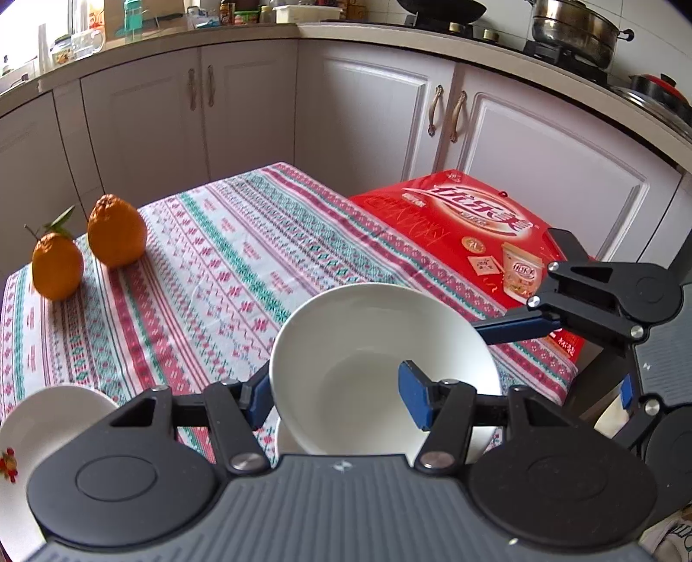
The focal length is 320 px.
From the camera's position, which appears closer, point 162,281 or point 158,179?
point 162,281

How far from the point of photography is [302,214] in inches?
18.14

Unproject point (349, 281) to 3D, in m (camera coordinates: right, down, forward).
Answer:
(0.008, -0.010, 0.369)

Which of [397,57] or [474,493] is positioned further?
[397,57]

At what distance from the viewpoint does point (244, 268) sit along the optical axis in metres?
0.370

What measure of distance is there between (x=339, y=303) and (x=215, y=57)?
40.73 inches

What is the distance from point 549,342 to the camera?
0.350 m

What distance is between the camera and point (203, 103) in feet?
2.805

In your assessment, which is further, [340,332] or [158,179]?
[158,179]

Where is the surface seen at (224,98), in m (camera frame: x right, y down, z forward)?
(-0.398, -0.644, 0.889)

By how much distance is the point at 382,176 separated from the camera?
97.6cm

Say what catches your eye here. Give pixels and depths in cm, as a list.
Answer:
- white bowl (376, 337): 18.4 cm
- red carton (467, 225): 50.8 cm

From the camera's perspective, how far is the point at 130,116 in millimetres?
701

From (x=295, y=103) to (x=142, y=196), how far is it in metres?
0.668

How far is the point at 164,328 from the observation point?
0.968 feet

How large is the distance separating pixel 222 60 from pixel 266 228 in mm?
798

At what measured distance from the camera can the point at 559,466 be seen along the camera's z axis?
0.048 meters

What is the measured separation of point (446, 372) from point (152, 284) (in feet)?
1.093
